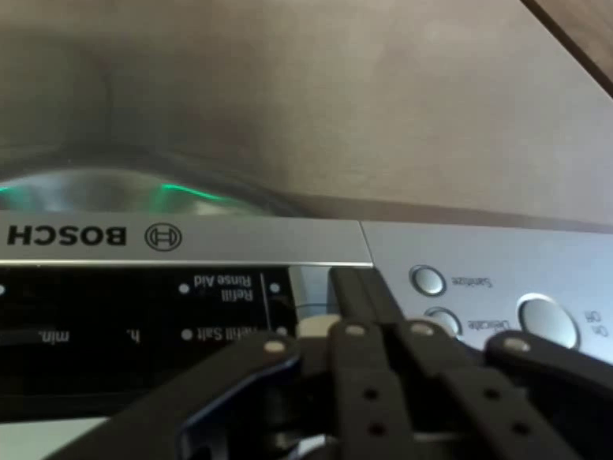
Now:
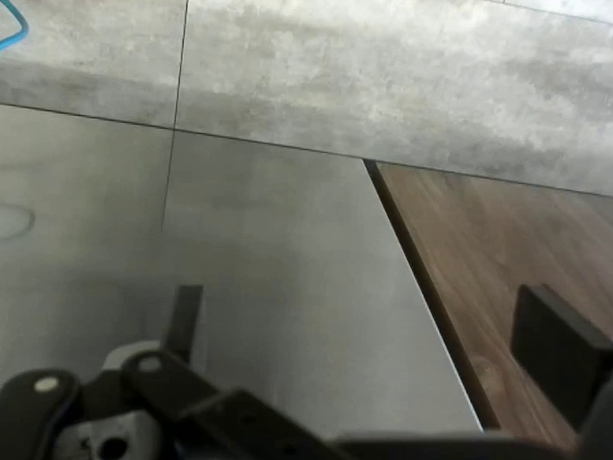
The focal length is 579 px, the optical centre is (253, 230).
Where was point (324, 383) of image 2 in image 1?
[406, 51]
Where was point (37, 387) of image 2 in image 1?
on the gripper
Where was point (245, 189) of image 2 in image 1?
out of view
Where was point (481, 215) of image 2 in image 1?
out of view
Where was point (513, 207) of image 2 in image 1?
out of view
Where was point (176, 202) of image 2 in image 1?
out of view
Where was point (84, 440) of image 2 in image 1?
on the gripper
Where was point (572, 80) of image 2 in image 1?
out of view
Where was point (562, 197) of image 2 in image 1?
out of view
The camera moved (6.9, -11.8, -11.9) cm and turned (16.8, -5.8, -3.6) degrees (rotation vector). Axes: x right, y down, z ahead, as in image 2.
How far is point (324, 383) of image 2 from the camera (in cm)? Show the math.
In image 1: (406, 51)
Lens distortion: small
With the camera's turn undone = (406, 51) rotated by (-16.8, 5.8, 3.6) degrees = (468, 235)
Parallax in y = 235 - 383 = -148 px
Pixels from centre = 235 - 230 = 5 px
Depth = (focal length × move down - pixels from centre × move ahead) / parallax = (579 × (-11.8) - 5 × (-11.9)) / (-148) = (-6832.2 - (-59.5)) / (-148) = -6772.7 / (-148) = 45.8 cm
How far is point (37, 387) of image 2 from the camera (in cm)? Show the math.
In image 1: it moves with the camera, so can't triangulate
Depth ≈ 10.4 cm
